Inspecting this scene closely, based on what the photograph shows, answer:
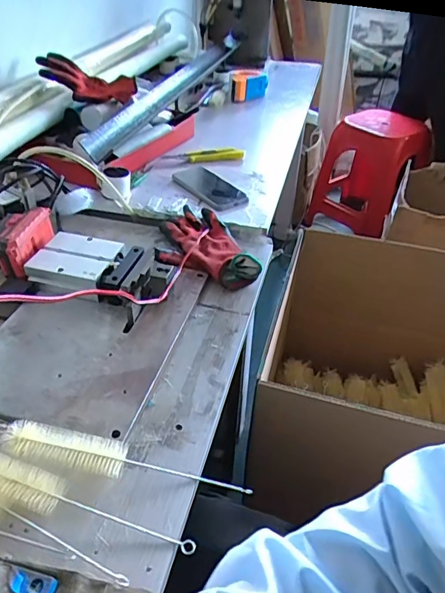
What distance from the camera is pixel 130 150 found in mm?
1004

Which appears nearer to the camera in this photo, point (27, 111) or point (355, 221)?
point (27, 111)

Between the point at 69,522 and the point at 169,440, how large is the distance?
0.122 metres

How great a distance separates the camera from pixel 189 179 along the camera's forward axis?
3.112 ft

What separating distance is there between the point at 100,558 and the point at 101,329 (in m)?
0.283

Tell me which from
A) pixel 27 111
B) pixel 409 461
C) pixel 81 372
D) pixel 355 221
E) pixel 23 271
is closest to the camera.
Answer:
pixel 409 461

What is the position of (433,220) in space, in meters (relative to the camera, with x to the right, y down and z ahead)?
(0.642, -0.231, 1.435)

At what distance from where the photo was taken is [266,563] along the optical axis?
0.313 m

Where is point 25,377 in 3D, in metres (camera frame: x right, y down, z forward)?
(-0.230, 0.094, 0.549)

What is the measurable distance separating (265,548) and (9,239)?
0.541 metres

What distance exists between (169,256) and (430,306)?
0.594 m

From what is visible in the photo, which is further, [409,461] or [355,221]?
[355,221]

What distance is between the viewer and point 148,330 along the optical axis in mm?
616

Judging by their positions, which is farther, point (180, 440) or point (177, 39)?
point (177, 39)

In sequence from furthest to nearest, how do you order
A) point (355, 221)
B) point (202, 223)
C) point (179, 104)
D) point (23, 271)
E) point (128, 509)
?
point (355, 221) > point (179, 104) > point (202, 223) > point (23, 271) > point (128, 509)

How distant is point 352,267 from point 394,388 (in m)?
0.264

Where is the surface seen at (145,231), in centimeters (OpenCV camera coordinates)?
(-13.5, -11.4, 82.8)

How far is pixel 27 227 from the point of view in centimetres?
68.4

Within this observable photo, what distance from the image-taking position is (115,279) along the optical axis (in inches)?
25.09

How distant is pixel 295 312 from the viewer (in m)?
1.084

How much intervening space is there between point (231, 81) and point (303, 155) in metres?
0.696

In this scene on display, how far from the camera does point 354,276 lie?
0.997 meters

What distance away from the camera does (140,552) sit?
0.414m
